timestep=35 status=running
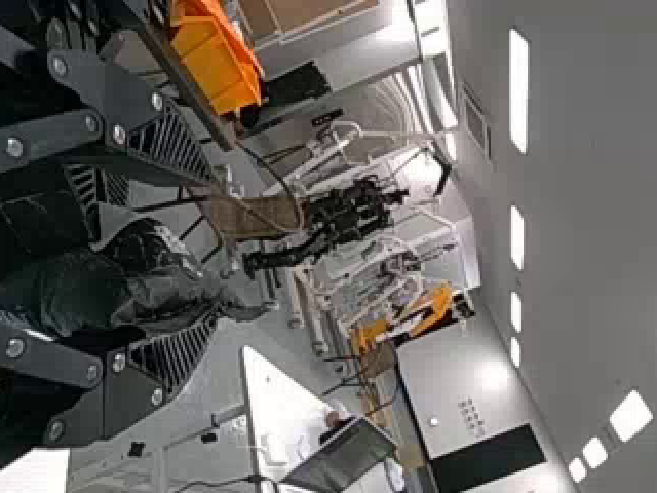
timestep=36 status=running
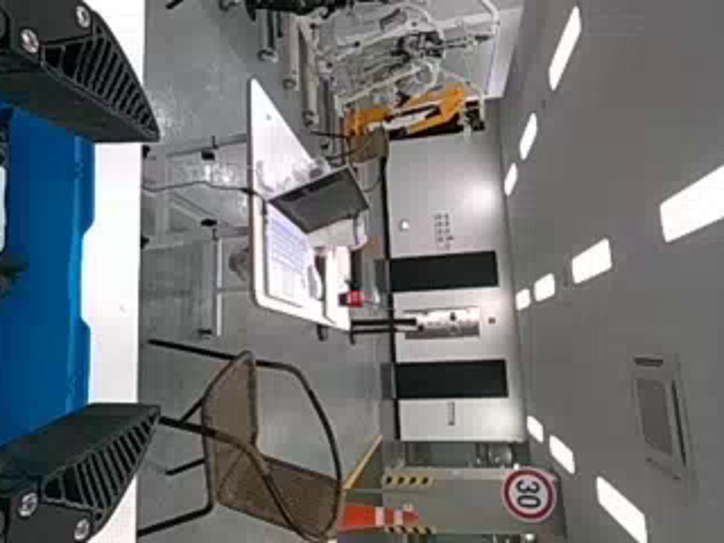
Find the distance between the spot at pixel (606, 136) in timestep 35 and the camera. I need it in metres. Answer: Measured from the camera, the spot at pixel (606, 136) in timestep 35 is 2.96 m away.
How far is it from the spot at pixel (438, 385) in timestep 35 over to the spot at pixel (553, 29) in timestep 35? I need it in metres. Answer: The spot at pixel (553, 29) in timestep 35 lies at a distance from the spot at pixel (438, 385) in timestep 35 of about 6.81 m.
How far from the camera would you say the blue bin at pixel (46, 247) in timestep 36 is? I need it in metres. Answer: Judging by eye, the blue bin at pixel (46, 247) in timestep 36 is 0.39 m from the camera.
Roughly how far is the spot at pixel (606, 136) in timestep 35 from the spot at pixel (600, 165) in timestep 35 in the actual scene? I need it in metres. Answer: The spot at pixel (600, 165) in timestep 35 lies at a distance from the spot at pixel (606, 136) in timestep 35 of about 0.28 m.
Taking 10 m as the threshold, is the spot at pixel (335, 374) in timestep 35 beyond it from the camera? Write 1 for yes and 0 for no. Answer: 0
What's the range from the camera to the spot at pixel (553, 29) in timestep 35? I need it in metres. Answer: The spot at pixel (553, 29) in timestep 35 lies at roughly 3.09 m from the camera.
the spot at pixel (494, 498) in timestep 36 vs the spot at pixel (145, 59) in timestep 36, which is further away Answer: Of the spot at pixel (494, 498) in timestep 36 and the spot at pixel (145, 59) in timestep 36, the camera is farther from the spot at pixel (494, 498) in timestep 36.
